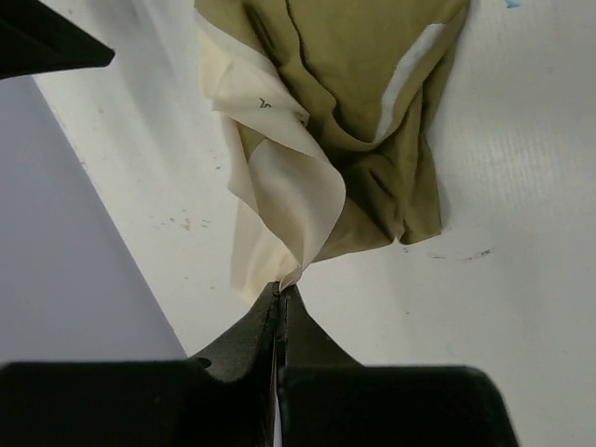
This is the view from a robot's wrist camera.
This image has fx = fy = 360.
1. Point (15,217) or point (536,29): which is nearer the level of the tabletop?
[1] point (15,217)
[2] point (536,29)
[2] point (536,29)
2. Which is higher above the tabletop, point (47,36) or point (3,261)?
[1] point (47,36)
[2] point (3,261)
[2] point (3,261)
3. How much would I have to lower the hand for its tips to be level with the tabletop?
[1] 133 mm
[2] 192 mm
[1] 133 mm
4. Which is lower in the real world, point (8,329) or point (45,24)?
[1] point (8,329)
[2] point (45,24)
[2] point (45,24)
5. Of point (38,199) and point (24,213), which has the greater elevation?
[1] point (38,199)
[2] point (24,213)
[2] point (24,213)
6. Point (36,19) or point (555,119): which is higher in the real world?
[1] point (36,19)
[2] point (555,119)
[1] point (36,19)
